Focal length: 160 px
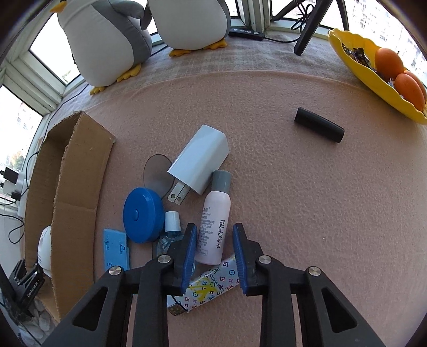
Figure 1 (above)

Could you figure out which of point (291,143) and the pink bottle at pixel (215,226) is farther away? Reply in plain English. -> Of point (291,143) and the pink bottle at pixel (215,226), the more distant from the viewpoint is point (291,143).
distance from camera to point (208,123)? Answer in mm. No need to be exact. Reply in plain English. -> From the viewpoint of this photo, point (208,123) is 160mm away.
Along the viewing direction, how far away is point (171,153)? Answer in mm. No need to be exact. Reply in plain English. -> Point (171,153) lies at roughly 159mm from the camera.
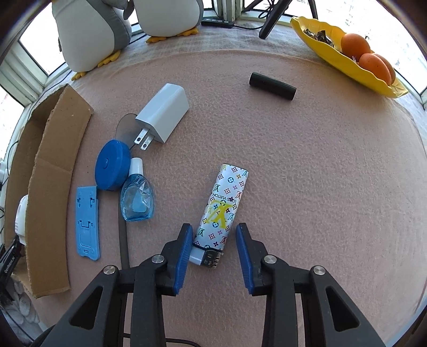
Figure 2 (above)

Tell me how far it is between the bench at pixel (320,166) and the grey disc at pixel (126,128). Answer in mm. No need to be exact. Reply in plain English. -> The real-world distance between the bench at pixel (320,166) and the grey disc at pixel (126,128) is approximately 204mm.
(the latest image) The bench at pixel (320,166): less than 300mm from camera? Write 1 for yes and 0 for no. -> 1
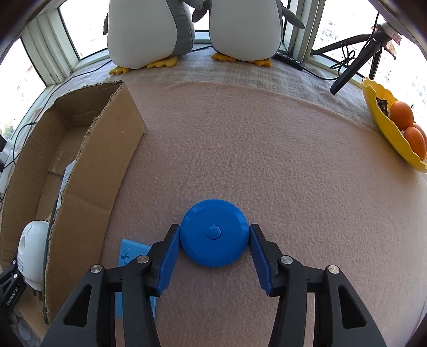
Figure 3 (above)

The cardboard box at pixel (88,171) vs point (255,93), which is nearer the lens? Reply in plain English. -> In the depth comparison of the cardboard box at pixel (88,171) and point (255,93), the closer one is the cardboard box at pixel (88,171).
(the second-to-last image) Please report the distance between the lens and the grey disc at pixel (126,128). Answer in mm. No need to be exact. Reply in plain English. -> Measured from the camera, the grey disc at pixel (126,128) is 156mm away.
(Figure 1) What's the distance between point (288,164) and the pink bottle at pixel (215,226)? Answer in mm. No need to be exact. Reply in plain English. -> The pink bottle at pixel (215,226) lies at a distance from point (288,164) of about 82mm.
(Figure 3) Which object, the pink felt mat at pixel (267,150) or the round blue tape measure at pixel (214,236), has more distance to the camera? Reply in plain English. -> From the camera's viewpoint, the farther of the pink felt mat at pixel (267,150) and the round blue tape measure at pixel (214,236) is the pink felt mat.
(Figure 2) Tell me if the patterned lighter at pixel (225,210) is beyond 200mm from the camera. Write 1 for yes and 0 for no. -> 0
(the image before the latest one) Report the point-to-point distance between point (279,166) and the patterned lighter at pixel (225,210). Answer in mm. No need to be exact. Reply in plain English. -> The actual distance between point (279,166) and the patterned lighter at pixel (225,210) is close to 63mm.
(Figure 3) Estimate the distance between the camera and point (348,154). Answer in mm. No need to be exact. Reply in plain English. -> The distance from the camera to point (348,154) comes out to 149mm.
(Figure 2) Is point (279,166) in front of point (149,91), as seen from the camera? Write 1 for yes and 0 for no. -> 1
